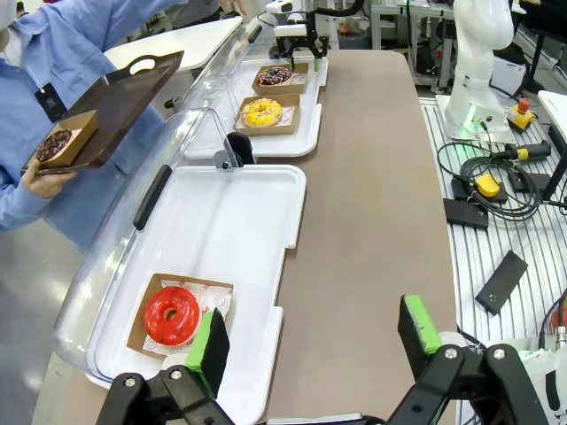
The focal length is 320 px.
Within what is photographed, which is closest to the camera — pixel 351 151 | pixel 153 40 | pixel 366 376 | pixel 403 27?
pixel 366 376

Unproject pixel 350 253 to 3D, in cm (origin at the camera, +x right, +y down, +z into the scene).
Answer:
(11.9, 5.6, 50.9)

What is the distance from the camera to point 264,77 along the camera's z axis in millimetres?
835

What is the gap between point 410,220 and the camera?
21.31 inches

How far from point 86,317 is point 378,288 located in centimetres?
41.1

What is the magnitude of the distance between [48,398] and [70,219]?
133.5 centimetres

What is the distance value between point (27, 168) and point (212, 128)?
1.348 ft

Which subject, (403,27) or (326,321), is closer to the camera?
(326,321)

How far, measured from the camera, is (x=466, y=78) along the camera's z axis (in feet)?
2.46

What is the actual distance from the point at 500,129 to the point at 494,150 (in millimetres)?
90

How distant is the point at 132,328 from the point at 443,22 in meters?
2.73

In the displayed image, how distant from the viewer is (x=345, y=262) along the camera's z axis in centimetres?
49.9

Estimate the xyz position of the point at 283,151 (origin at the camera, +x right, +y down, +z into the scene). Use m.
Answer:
(0.013, -0.140, 0.655)

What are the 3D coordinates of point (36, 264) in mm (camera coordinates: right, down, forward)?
(-1520, 285, 1624)

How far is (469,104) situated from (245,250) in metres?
0.79

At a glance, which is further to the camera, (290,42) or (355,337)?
(290,42)

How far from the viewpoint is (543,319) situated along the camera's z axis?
0.52m

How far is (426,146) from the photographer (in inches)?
26.30

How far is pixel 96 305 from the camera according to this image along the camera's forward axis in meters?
0.34

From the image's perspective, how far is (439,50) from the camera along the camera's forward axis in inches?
94.63

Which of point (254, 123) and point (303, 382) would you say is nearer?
point (303, 382)

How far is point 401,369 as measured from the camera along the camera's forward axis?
1.272 ft

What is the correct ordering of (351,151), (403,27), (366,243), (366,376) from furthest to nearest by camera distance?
(403,27) → (351,151) → (366,243) → (366,376)
